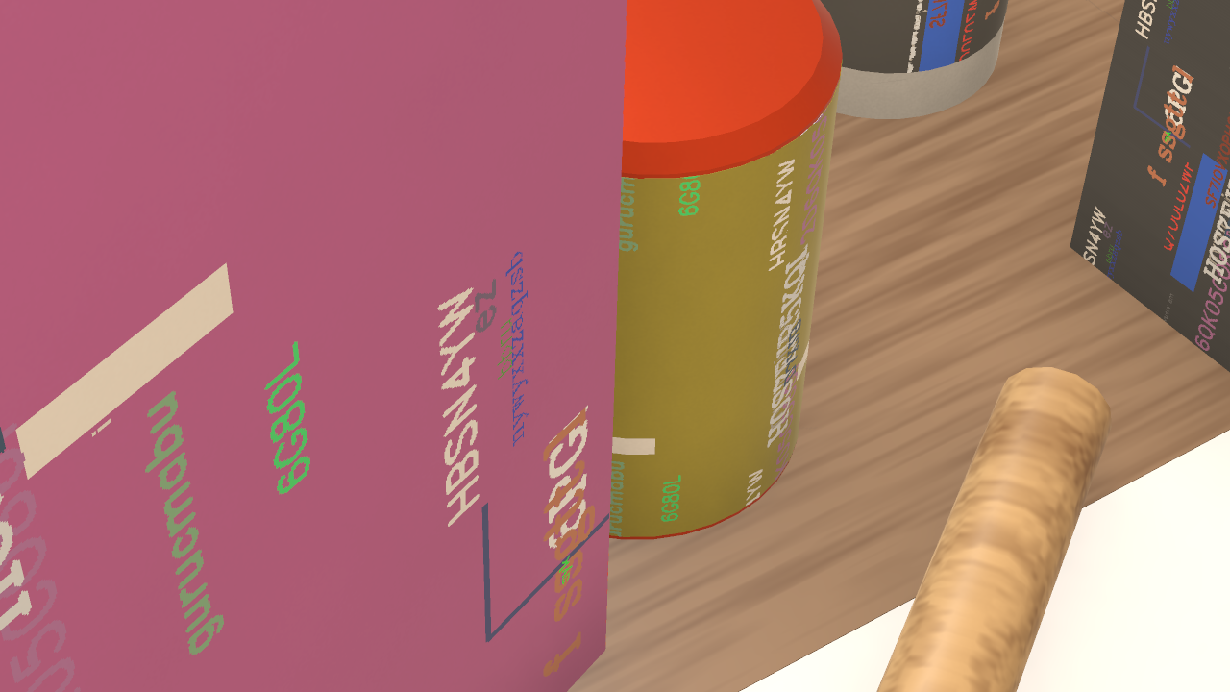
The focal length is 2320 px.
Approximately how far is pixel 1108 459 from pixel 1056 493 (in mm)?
43

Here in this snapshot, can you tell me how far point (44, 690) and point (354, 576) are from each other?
68 mm

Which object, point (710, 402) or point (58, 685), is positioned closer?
point (58, 685)

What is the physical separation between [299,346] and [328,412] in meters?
0.018

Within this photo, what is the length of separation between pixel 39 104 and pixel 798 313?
234 mm

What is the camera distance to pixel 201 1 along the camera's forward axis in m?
0.268

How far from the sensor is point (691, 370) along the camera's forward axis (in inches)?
17.79

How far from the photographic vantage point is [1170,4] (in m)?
0.494

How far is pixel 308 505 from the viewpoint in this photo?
1.123 ft

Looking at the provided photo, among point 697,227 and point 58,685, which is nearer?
point 58,685

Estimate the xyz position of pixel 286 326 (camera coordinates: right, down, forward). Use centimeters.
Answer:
(-4.5, -0.3, 31.5)

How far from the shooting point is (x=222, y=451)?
316 mm

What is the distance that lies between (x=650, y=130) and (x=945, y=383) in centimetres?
13.8

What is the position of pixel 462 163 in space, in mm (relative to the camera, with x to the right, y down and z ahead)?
(-22, -26, 335)

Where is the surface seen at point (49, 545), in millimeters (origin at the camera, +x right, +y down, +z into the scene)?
(-71, 25, 292)

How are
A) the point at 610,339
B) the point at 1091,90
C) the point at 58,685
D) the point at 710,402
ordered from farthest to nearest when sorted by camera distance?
the point at 1091,90 > the point at 710,402 > the point at 610,339 > the point at 58,685

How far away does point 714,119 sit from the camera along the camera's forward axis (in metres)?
0.419

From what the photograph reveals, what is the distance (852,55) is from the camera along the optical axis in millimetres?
578

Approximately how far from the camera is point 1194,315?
53.1 cm

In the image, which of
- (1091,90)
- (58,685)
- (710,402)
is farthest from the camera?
(1091,90)

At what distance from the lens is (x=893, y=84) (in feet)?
1.911

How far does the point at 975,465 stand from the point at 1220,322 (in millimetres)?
81

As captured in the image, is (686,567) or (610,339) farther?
(686,567)
